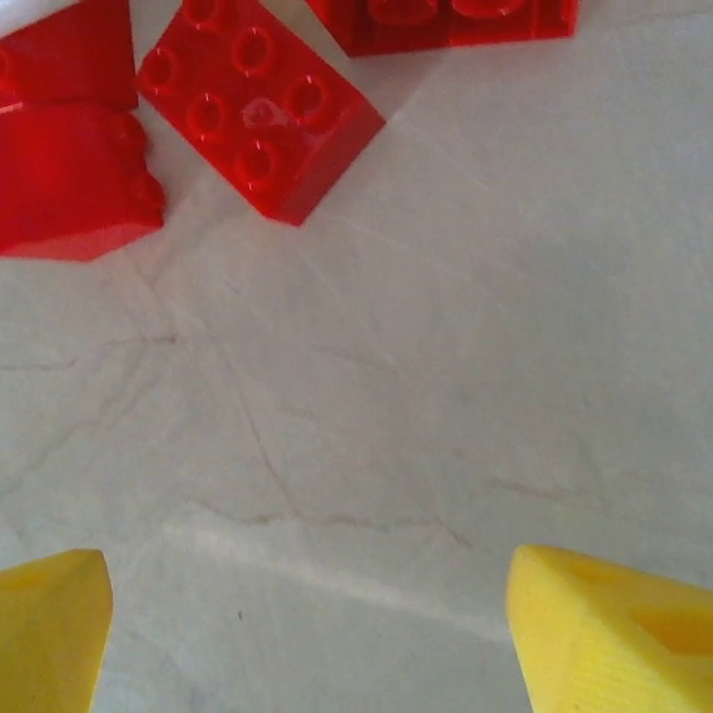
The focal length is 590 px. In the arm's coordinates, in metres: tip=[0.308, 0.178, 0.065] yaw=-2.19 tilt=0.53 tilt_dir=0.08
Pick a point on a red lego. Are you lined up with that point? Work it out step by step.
Red lego: pixel (260, 104)
Spot straight below the gripper: (381, 491)
Error right in the picture ≈ -0.020 m
Error up in the picture ≈ 0.087 m
Picture right, in the arm's axes = (cos(yaw), sin(yaw)) = (cos(-2.19), sin(-2.19)) = (-0.580, -0.814)
Picture up, in the arm's axes = (-sin(yaw), cos(yaw)) = (0.814, -0.580)
Move = error right × picture right + error up × picture up = -0.020 × (-0.580, -0.814) + 0.087 × (0.814, -0.580) = (0.082, -0.034) m
Goal = tip + move = (0.308, 0.178) + (0.082, -0.034) = (0.390, 0.144) m
Distance to move = √(0.082² + (-0.034)²) = 0.089 m
Lined up (within 0.02 m)? 0.089 ≥ 0.02, so no
